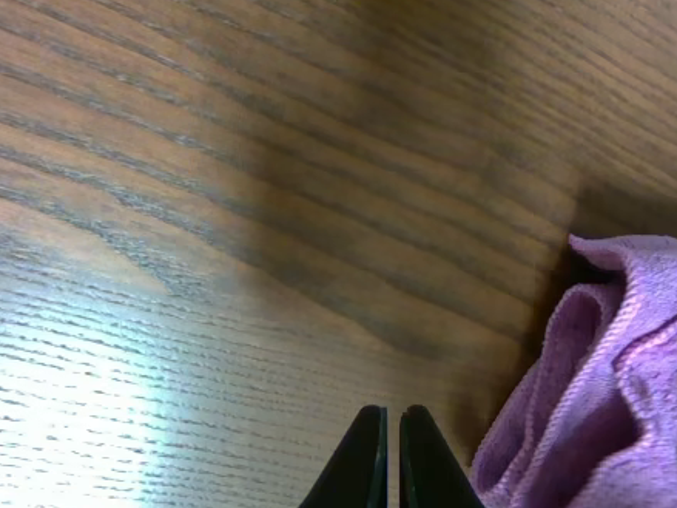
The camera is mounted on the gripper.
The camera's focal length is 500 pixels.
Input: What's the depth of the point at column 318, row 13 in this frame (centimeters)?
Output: 16.1
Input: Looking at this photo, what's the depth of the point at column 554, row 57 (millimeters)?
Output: 181
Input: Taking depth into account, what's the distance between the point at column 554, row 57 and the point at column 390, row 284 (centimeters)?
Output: 10.5
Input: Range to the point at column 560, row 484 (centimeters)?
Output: 16.2
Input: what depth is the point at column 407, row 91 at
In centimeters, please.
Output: 17.1
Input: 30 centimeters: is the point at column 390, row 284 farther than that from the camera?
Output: No.
